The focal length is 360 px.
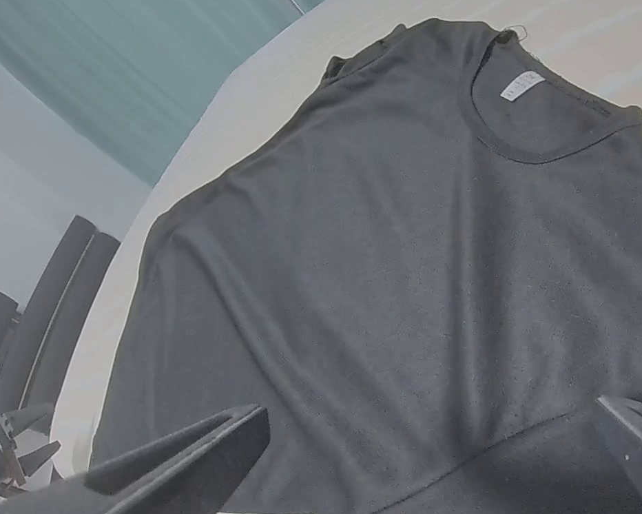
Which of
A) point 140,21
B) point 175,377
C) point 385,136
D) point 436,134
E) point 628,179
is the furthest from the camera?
point 140,21

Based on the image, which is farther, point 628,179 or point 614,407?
point 628,179

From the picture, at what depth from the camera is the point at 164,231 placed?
1.898ft

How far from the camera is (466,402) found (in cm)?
14.0

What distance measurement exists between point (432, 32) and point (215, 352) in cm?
38.6

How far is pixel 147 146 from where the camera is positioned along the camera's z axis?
2280 millimetres

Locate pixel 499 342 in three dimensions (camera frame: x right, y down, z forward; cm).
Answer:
(7.8, 3.9, 14.4)

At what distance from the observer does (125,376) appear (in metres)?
0.440

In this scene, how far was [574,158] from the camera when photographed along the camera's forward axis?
0.513 feet

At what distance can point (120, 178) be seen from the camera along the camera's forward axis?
94.52 inches

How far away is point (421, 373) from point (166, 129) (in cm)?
238.5

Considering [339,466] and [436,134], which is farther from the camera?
[436,134]

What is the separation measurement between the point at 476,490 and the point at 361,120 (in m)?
0.320

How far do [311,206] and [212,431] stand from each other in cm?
24.9

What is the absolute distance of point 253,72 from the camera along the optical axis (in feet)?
3.480

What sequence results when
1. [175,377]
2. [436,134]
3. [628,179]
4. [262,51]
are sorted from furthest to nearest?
[262,51], [175,377], [436,134], [628,179]

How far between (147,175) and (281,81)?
84.64 inches

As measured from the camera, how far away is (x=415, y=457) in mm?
143

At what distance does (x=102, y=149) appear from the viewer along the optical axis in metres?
2.334

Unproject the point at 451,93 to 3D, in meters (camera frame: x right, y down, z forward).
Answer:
(0.103, -0.137, 0.264)

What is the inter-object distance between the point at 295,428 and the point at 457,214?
0.158 m

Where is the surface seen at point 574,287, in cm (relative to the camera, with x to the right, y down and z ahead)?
(10.8, 1.5, 12.8)

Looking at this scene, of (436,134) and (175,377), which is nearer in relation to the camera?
(436,134)
